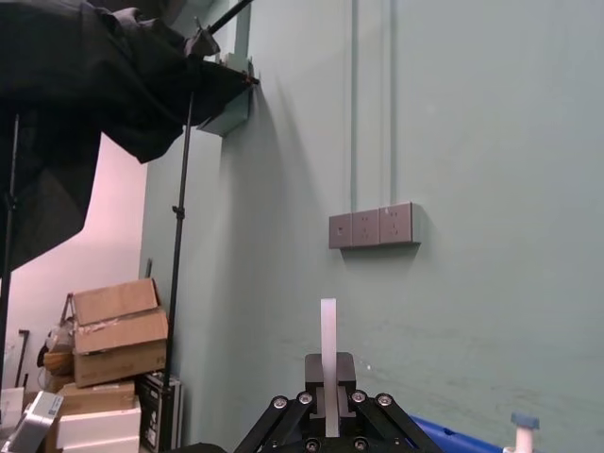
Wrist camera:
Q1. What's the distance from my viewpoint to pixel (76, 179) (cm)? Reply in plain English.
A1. Pixel (76, 179) sits 124.8 cm from the camera.

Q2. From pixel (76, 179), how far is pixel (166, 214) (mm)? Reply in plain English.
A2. Taking depth into account, pixel (76, 179) and pixel (166, 214) are 967 mm apart.

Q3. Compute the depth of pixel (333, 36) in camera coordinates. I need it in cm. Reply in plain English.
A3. The distance between the lens and pixel (333, 36) is 110.8 cm.

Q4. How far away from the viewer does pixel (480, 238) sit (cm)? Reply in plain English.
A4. From where the picture was taken, pixel (480, 238) is about 70.3 cm away.

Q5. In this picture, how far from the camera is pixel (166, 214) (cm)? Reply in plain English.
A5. Along the camera's viewing axis, pixel (166, 214) is 221.0 cm out.

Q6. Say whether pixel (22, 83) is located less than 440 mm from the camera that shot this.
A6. No

